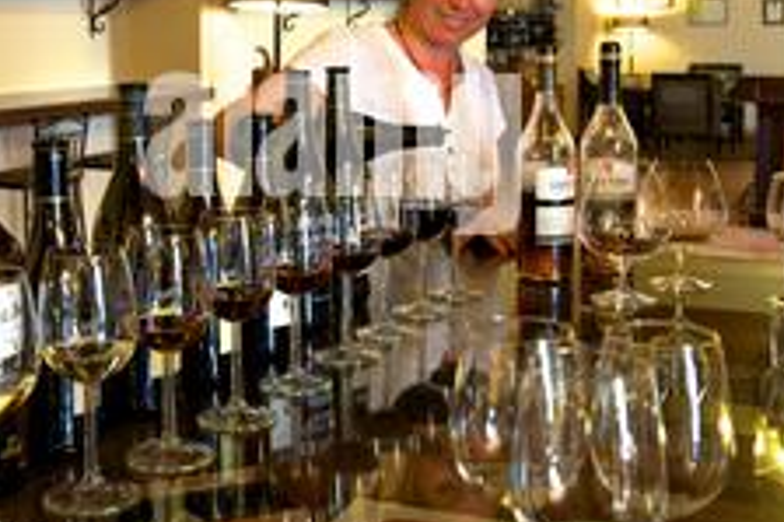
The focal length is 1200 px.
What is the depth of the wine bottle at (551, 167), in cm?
188.9
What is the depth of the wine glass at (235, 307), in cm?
118.5
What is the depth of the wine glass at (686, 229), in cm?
169.8
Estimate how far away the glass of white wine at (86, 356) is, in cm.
99.7
